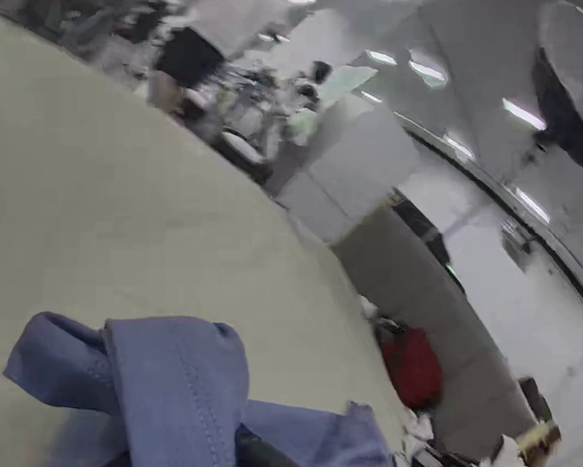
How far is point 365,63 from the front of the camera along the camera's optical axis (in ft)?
21.843

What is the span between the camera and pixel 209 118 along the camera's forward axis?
3.667 metres

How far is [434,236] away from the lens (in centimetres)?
440.0

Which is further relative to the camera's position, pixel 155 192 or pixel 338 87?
pixel 338 87

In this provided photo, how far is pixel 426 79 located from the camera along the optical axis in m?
7.040

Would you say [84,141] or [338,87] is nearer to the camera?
[84,141]

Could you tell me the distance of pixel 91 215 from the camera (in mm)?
301

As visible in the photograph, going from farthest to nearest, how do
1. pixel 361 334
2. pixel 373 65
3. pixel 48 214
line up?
pixel 373 65 > pixel 361 334 > pixel 48 214

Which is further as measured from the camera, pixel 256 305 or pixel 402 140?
pixel 402 140

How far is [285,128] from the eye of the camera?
3.252m

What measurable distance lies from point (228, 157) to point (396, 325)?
8.139 ft

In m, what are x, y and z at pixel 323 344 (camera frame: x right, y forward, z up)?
(0.073, 0.615, -0.224)

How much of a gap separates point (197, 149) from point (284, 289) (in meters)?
0.522

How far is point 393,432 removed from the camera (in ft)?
2.097

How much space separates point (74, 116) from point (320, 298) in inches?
27.77

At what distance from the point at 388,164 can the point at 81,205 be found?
12.167ft

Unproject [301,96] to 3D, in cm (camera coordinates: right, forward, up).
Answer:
(15.5, 293.8, 134.9)

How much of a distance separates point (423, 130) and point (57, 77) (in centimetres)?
874.7

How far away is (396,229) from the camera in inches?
53.09

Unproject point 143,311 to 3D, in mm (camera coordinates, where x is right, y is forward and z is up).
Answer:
(-143, 272, -75)

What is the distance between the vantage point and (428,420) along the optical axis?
85.1 centimetres

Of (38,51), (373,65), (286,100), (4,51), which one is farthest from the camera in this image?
(373,65)

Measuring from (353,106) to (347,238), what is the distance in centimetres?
265.7
